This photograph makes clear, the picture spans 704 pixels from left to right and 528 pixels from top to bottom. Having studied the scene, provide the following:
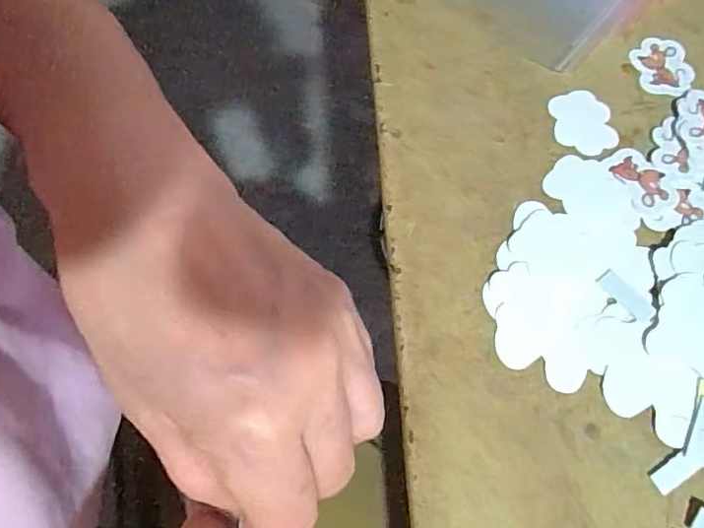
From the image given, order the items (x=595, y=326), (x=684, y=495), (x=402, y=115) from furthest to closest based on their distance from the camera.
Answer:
1. (x=402, y=115)
2. (x=595, y=326)
3. (x=684, y=495)

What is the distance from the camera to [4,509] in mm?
242

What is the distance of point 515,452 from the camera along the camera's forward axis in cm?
23.5

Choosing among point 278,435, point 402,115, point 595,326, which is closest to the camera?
point 278,435

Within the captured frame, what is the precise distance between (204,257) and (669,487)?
0.681 ft

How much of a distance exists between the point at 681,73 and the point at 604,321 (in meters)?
0.166

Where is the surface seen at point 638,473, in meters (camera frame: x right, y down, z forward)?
(0.120, 0.088, 0.230)

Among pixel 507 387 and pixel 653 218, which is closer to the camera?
pixel 507 387

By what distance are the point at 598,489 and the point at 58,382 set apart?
249 millimetres

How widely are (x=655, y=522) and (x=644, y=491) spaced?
0.012 m

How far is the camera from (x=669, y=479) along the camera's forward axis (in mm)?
227

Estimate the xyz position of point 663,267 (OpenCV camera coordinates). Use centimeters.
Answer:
(15.0, 0.2, 26.3)

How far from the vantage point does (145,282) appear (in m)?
0.161

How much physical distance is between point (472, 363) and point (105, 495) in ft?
0.710

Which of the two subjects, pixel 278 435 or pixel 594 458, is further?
pixel 594 458

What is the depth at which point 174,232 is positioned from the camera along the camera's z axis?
6.60 inches

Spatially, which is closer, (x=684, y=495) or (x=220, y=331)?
(x=220, y=331)

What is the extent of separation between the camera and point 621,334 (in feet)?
0.831

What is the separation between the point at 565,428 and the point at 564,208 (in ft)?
0.359

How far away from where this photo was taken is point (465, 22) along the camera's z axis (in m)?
0.332

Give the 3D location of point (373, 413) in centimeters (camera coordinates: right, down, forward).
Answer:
(0.8, 5.4, 20.2)

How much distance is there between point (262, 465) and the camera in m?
0.157

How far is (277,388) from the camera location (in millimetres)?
157
